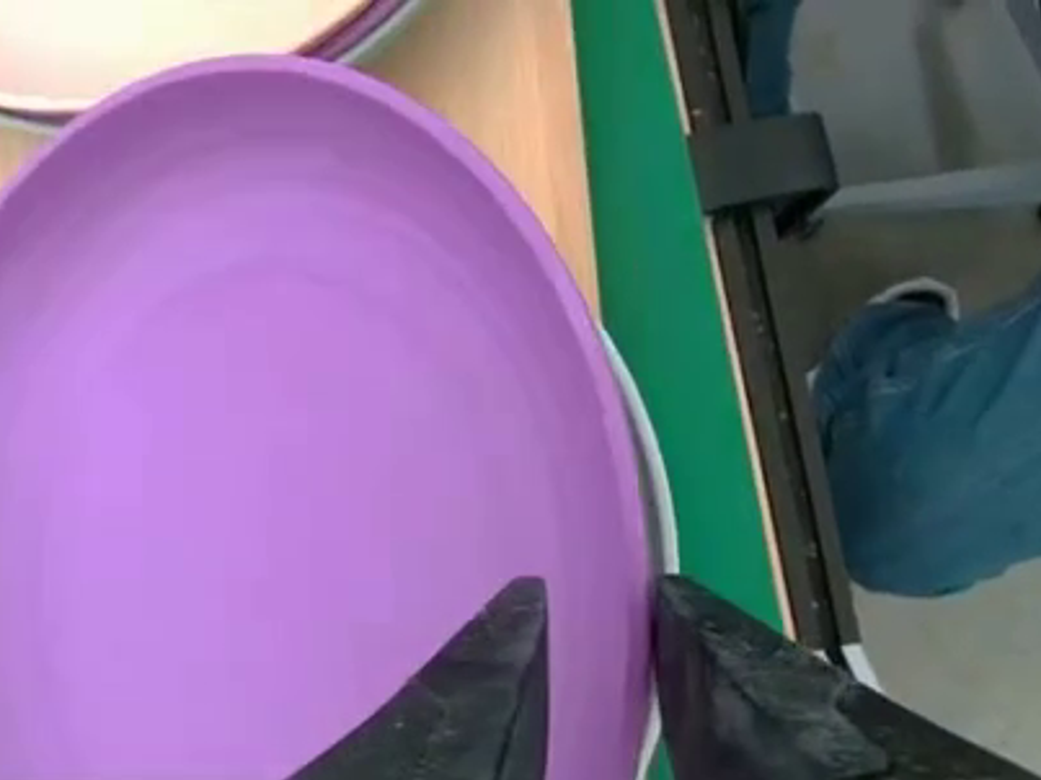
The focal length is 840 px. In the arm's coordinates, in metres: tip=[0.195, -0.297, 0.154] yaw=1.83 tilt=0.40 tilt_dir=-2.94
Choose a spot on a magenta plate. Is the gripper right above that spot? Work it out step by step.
Magenta plate: pixel (259, 427)
Where the gripper would land: (578, 596)
Error right in the image ≈ -0.063 m
Error up in the image ≈ 0.032 m
Image right, in the arm's axes = (cos(yaw), sin(yaw)) = (cos(1.83), sin(1.83)) = (-0.256, 0.967)
Image up, in the arm's axes = (-sin(yaw), cos(yaw)) = (-0.967, -0.256)
Move = error right * image right + error up * image up = -0.063 * (-0.256, 0.967) + 0.032 * (-0.967, -0.256) = (-0.015, -0.069) m
New position = tip + move = (0.195, -0.297) + (-0.015, -0.069) = (0.180, -0.366) m
Distance to move = sqrt((-0.015)^2 + (-0.069)^2) = 0.071 m
Lined up (within 0.02 m)? 0.071 >= 0.02, so no
